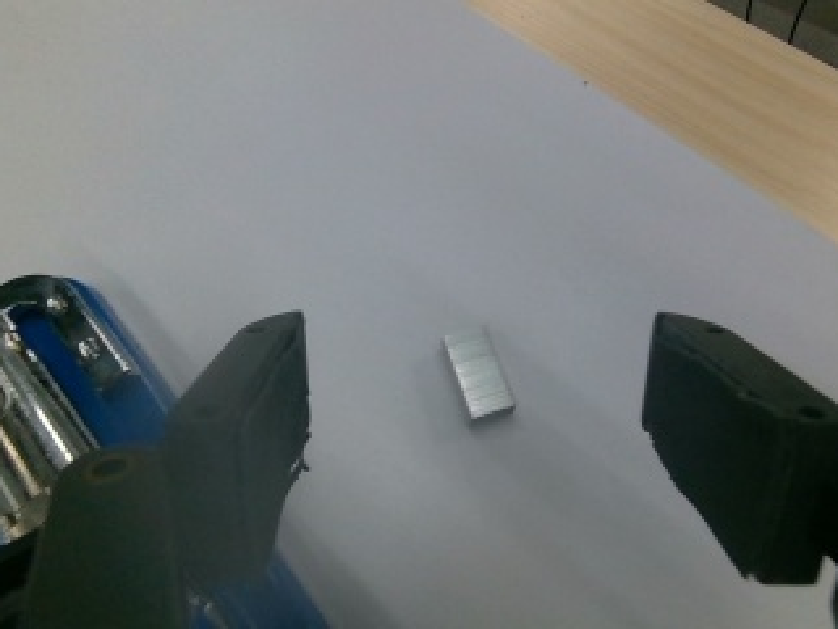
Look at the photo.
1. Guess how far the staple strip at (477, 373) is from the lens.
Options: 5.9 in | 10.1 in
5.9 in
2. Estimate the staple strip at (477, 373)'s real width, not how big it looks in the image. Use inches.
0.5 in
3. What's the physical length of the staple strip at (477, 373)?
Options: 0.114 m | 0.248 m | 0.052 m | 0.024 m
0.024 m
